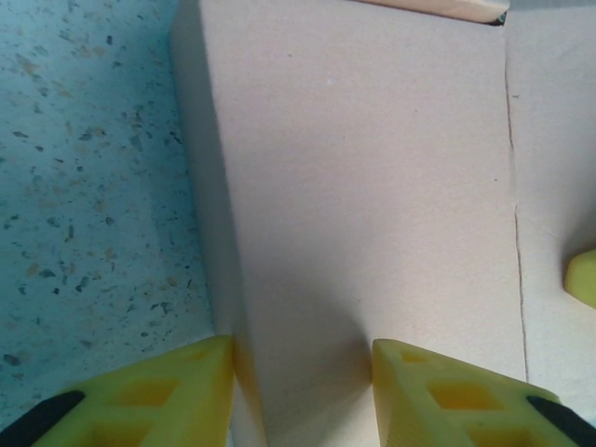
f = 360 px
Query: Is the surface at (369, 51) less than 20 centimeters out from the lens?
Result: yep
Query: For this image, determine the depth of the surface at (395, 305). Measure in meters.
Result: 0.095 meters
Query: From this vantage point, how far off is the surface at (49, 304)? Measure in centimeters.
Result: 9.0 centimeters
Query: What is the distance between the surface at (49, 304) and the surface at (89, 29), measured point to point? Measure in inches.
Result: 2.8 inches
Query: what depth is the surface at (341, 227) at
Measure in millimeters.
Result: 87 millimeters
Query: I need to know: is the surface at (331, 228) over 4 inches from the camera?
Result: nope
